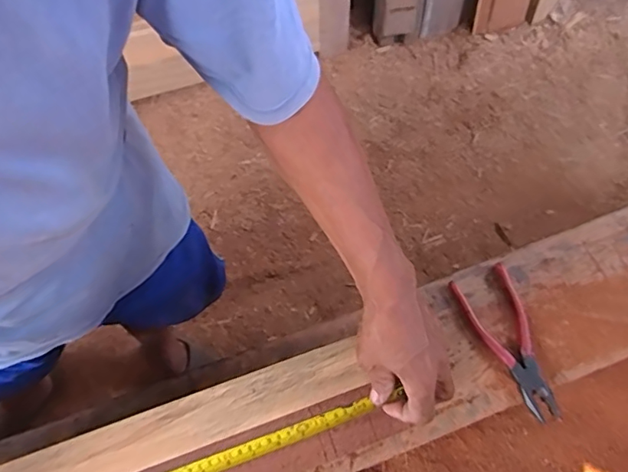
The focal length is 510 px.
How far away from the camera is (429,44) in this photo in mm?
1616

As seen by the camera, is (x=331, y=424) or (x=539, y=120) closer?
(x=331, y=424)

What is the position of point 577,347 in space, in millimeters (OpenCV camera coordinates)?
(331, 140, 641)

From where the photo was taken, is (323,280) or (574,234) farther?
(323,280)

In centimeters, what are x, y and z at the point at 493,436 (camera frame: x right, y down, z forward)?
(24.8, 27.7, 70.7)

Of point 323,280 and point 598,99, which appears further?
point 598,99

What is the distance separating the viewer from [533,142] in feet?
5.005

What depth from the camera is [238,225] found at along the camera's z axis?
1.346m

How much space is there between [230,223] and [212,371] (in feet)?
2.490

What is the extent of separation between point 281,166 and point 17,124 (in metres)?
0.215

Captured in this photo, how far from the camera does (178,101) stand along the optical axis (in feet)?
4.807

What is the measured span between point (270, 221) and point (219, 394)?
2.831 feet

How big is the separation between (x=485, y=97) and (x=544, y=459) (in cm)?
114.7

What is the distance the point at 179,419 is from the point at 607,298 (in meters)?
0.552

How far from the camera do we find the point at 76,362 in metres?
1.190

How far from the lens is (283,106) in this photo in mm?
388

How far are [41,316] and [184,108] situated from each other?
1.070 metres

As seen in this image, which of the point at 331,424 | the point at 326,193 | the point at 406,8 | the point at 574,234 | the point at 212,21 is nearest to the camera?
the point at 212,21

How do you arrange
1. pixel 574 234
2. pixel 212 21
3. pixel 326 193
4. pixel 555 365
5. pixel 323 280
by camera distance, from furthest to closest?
pixel 323 280 > pixel 574 234 > pixel 555 365 > pixel 326 193 > pixel 212 21

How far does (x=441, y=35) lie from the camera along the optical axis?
1.645m

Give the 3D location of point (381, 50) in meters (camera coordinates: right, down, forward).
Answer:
(0.212, -0.582, 1.602)

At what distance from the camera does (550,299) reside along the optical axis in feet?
2.184

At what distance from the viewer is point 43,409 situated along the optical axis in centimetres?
112.1
